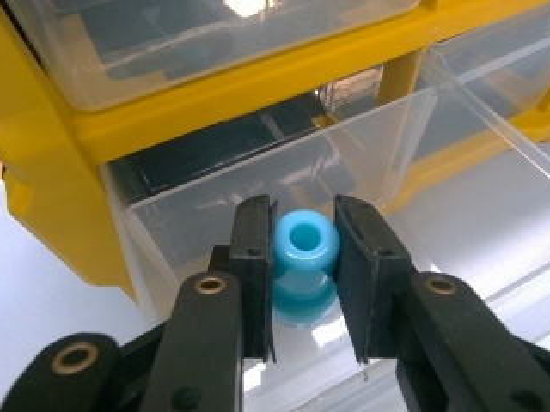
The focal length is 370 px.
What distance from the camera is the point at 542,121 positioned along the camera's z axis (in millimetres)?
229

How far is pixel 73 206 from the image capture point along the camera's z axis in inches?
4.07

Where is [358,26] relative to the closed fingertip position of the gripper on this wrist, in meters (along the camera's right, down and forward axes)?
(0.020, -0.065, 0.006)

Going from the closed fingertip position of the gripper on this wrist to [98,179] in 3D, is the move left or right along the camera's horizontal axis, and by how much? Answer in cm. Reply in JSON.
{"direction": "left", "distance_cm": 5.6}

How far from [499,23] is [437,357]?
0.450ft

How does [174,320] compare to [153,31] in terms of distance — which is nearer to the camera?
[174,320]

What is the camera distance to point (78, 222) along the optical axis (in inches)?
4.26

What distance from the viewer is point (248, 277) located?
3.11 inches

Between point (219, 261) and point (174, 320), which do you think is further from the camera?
point (219, 261)

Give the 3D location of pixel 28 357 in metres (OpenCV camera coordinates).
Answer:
(-0.123, 0.076, 0.180)

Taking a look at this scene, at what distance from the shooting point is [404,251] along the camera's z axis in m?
0.080

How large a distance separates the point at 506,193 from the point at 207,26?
8.20 inches

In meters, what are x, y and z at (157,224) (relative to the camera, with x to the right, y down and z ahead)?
(-0.038, 0.006, 0.119)

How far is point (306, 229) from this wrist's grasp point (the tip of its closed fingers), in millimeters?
10

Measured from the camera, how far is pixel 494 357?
0.055 metres

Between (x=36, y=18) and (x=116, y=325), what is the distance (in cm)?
15.4

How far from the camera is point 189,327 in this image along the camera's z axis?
0.061 meters

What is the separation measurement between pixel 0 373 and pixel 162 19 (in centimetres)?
18.7

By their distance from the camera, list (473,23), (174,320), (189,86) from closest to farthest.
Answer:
(174,320) → (189,86) → (473,23)

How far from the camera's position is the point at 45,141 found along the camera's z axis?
8.7 centimetres

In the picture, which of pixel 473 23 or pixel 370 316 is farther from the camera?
pixel 473 23

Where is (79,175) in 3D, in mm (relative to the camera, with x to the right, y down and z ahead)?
(-52, -8, 98)

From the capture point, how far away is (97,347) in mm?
60

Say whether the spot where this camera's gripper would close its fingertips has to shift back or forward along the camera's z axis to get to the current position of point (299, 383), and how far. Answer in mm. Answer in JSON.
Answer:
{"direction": "forward", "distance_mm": 57}

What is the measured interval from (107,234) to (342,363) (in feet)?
0.400

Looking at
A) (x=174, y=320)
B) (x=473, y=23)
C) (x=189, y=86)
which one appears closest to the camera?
(x=174, y=320)

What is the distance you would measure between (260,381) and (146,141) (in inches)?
4.83
